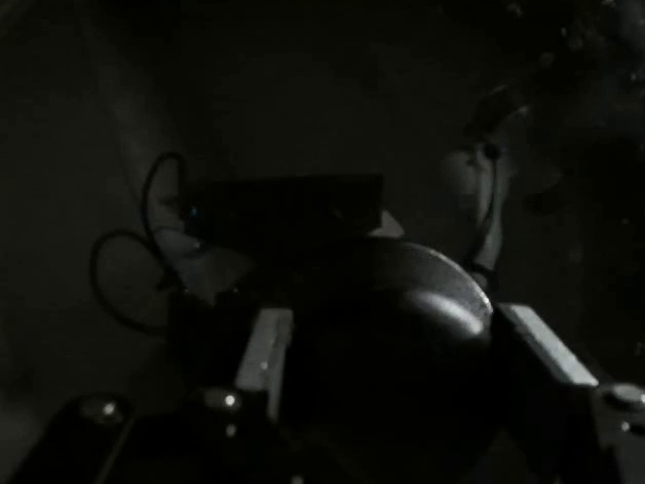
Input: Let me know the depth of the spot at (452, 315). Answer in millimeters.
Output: 155 mm
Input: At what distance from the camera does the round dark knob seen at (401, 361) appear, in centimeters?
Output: 15.3 cm
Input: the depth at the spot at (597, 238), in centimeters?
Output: 21.6 cm
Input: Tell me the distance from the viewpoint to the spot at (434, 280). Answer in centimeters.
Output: 16.1 cm
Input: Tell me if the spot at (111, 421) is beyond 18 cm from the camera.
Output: no
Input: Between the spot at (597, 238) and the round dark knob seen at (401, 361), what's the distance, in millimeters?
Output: 90 mm
